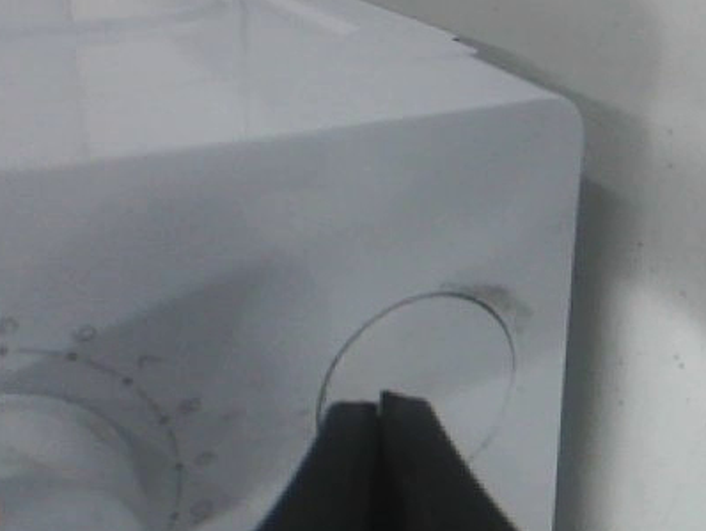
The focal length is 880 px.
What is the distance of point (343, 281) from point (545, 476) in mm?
62

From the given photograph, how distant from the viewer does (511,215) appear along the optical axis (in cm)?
14.0

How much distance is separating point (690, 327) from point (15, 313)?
10.6 centimetres

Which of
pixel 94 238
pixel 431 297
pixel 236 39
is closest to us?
pixel 94 238

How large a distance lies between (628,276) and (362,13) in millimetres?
89

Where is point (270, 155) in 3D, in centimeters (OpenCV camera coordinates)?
(-1.1, -1.5, 12.0)

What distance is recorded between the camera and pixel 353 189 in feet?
0.416

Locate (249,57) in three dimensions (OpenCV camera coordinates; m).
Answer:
(-0.019, -0.038, 0.163)

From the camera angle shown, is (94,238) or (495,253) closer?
(94,238)

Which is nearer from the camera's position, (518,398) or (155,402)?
(155,402)

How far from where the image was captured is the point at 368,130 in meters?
0.125

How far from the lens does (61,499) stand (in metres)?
0.108

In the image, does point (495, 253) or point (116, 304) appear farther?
point (495, 253)

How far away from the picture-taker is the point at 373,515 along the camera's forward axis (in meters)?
0.097

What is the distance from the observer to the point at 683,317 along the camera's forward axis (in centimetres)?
15.0

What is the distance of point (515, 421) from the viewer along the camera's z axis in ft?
0.512

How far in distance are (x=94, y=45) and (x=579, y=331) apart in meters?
0.111

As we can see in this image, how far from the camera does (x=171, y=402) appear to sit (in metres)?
0.127

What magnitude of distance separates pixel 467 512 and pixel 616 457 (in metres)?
0.098

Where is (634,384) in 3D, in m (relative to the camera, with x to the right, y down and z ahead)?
(0.053, 0.022, 0.166)

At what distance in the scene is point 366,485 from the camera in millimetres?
94

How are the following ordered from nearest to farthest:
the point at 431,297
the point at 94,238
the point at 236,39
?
the point at 94,238 → the point at 431,297 → the point at 236,39

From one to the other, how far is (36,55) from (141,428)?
75 millimetres
